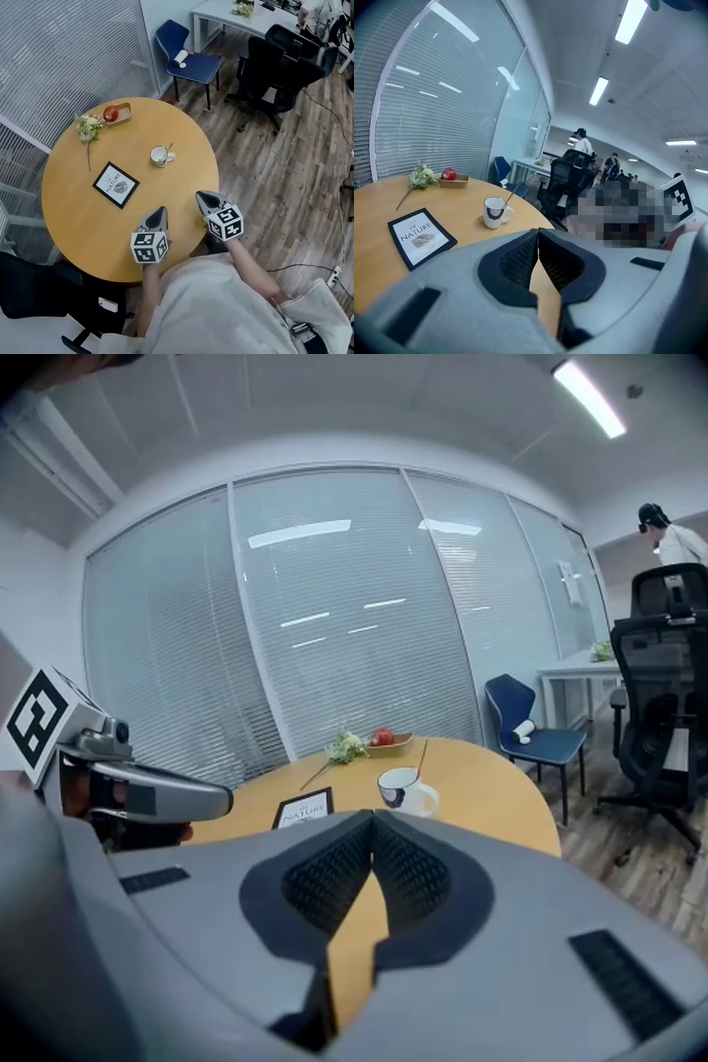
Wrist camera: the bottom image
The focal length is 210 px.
Camera distance of the cup at [401, 794]? A rough figure will do.

About 32 cm.

is the point at [476, 633] nearer to camera compared to the point at [249, 714]
Write 1 for yes and 0 for no.

0

Which would the camera see as farther away: the point at [382, 590] or the point at [528, 577]?

The point at [528, 577].

what depth is the point at [503, 614] at
A rough figure will do.

About 114 cm.

What's the depth of the point at [437, 711] in this frame? A rough figure will do.

About 110 cm.

